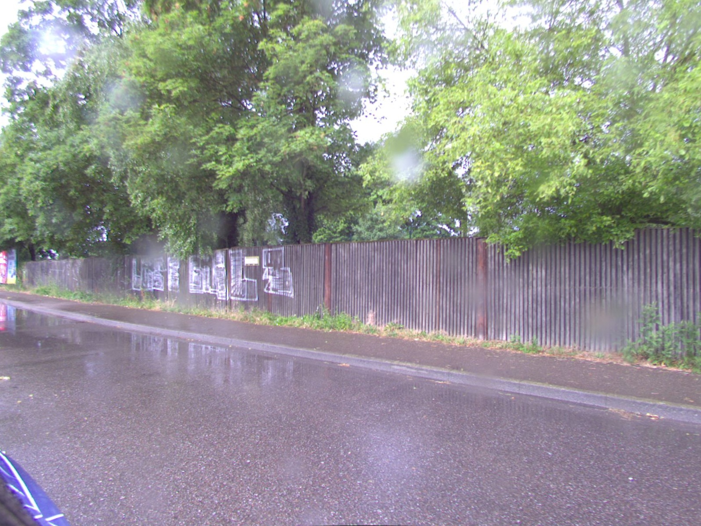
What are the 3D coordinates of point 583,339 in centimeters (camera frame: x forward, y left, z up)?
(737, -401, -128)

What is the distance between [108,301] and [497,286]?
16.0 meters

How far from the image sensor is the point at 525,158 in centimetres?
561

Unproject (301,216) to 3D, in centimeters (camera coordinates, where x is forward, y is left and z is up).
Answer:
(1249, 137, 128)

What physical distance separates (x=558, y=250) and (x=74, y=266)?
24.2 metres

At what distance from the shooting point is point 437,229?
52.8 m

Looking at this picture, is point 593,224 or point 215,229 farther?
point 215,229

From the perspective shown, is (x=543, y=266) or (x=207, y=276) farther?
(x=207, y=276)

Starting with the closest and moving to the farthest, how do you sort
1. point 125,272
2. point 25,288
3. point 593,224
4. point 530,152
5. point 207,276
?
1. point 530,152
2. point 593,224
3. point 207,276
4. point 125,272
5. point 25,288

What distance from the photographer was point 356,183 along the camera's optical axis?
39.9ft

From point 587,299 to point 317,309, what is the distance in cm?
622

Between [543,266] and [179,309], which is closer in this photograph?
[543,266]

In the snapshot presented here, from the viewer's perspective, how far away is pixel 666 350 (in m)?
6.43

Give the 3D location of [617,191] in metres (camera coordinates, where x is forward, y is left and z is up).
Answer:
(6.72, -4.20, 1.09)

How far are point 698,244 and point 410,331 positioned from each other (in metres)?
5.23

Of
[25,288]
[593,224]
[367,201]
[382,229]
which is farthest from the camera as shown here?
[382,229]

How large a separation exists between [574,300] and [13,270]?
38.8 meters

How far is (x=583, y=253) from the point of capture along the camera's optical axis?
7.43 metres

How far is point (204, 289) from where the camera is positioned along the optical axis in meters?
14.4

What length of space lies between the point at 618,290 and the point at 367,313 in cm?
513

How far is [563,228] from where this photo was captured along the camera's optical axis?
7467 mm

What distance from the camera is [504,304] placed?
8276 mm

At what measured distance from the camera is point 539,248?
25.9 ft
